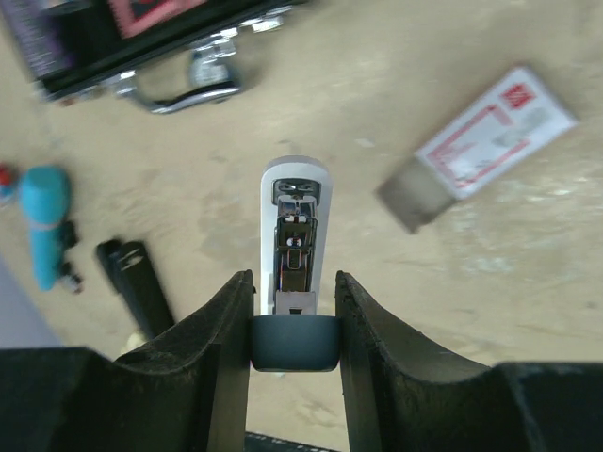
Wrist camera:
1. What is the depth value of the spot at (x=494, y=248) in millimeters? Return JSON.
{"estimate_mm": 254}
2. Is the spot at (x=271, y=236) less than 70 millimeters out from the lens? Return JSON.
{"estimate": false}
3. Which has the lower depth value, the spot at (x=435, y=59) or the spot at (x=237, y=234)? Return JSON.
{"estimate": "spot at (x=435, y=59)"}
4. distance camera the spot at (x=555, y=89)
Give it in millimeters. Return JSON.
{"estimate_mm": 201}
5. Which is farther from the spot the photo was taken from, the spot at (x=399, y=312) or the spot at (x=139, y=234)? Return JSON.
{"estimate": "spot at (x=139, y=234)"}
